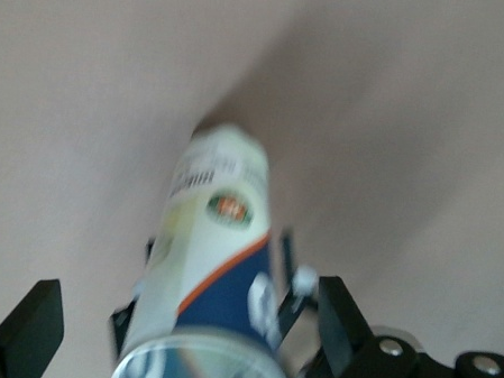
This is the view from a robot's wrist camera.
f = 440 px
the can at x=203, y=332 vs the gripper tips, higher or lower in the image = lower
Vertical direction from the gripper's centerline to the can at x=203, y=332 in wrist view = down
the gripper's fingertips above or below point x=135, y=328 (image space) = above
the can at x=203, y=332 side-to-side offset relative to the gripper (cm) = 0.4 right
